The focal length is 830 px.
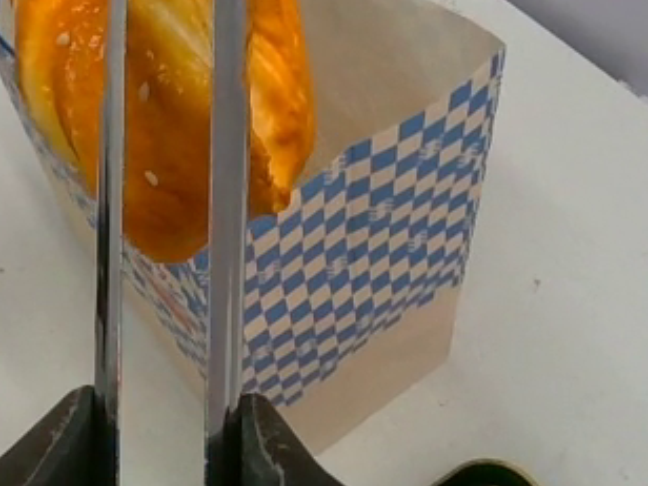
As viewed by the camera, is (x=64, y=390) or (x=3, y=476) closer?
(x=3, y=476)

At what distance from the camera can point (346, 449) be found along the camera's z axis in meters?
0.537

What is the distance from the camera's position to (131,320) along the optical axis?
0.596 m

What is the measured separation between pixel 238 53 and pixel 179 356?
41.6 cm

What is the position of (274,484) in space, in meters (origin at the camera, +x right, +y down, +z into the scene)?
(-0.006, 0.029, 0.097)

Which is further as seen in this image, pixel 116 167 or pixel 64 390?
pixel 64 390

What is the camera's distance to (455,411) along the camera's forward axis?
0.546 meters

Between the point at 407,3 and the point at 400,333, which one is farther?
the point at 400,333

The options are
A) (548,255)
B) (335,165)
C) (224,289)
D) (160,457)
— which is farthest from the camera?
(548,255)

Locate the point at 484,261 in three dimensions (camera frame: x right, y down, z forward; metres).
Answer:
(0.111, 0.015, 0.605)

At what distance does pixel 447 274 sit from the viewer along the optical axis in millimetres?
459

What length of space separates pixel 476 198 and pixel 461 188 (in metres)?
0.023

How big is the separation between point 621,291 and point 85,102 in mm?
474

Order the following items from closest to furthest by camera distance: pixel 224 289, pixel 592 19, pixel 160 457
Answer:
pixel 224 289
pixel 160 457
pixel 592 19

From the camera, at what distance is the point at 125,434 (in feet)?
1.800

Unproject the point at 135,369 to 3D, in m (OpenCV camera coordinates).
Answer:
(-0.135, 0.090, 0.574)

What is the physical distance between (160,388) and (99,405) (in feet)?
1.464

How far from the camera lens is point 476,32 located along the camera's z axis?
34.2 centimetres

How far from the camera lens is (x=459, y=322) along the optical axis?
58.1cm

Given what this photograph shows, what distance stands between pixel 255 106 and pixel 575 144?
21.06 inches

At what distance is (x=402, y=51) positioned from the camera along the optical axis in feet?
1.168

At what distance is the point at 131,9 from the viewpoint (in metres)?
0.167

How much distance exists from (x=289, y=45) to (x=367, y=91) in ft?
0.596
